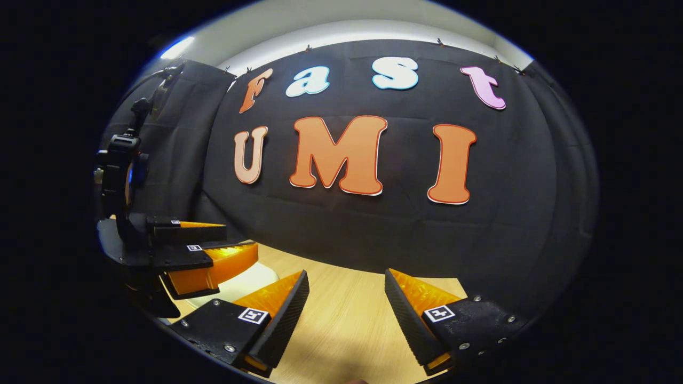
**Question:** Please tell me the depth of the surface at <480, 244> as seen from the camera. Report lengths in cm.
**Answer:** Around 48.6 centimetres

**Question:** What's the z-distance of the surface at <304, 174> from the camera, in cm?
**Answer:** Around 64.2 centimetres

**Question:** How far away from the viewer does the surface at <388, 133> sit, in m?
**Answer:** Around 0.527 metres

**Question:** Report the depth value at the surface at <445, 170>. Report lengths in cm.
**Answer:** Around 49.0 centimetres

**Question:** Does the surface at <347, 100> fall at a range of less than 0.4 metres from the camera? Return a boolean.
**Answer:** False

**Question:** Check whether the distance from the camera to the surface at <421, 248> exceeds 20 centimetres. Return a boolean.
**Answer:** True

